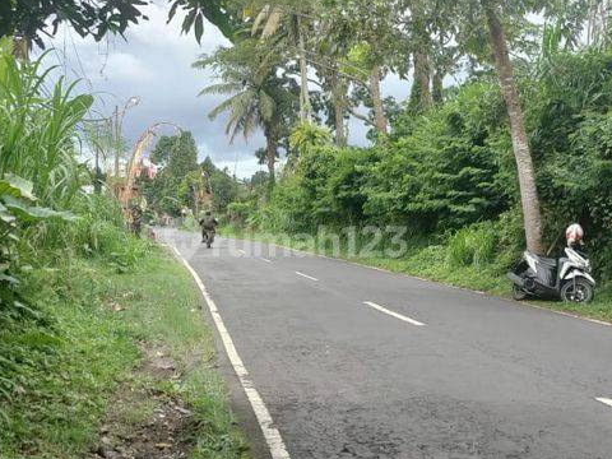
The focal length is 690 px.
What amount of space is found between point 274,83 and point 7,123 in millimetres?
42035

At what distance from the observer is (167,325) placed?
29.7ft

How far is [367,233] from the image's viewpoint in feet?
92.4

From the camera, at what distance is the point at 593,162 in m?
12.9

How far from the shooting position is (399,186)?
78.0 ft

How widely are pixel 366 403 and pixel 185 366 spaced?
2.18 m

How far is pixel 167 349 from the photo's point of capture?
312 inches

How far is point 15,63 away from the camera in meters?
6.82

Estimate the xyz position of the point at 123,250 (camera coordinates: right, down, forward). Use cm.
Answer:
(-379, 44, 1424)

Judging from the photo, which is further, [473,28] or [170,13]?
[473,28]

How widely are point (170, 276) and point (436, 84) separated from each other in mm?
21820

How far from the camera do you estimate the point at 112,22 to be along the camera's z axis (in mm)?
3779

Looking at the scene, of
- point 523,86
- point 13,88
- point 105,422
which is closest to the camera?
point 105,422

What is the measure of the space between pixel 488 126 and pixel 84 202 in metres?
10.3

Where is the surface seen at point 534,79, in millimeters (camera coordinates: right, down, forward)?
(5097, -3337, 15684)

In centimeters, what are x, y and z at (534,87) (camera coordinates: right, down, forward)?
(511, -317, 1572)

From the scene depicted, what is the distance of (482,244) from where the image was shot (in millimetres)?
17620

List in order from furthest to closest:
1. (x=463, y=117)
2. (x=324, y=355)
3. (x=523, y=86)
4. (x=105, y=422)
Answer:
(x=463, y=117) > (x=523, y=86) > (x=324, y=355) > (x=105, y=422)

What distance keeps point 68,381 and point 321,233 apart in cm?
2806

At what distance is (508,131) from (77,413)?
13470 millimetres

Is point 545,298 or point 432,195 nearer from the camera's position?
point 545,298

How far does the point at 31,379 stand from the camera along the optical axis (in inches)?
205
